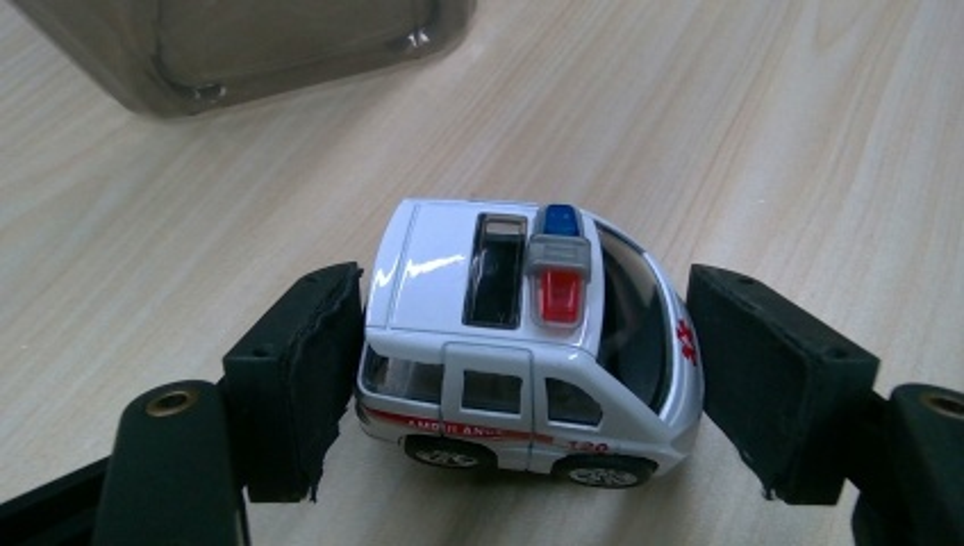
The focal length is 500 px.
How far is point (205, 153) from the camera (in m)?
0.159
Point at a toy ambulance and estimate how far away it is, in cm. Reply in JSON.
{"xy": [530, 371], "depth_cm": 7.5}
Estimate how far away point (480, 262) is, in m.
0.084
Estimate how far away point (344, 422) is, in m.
0.103
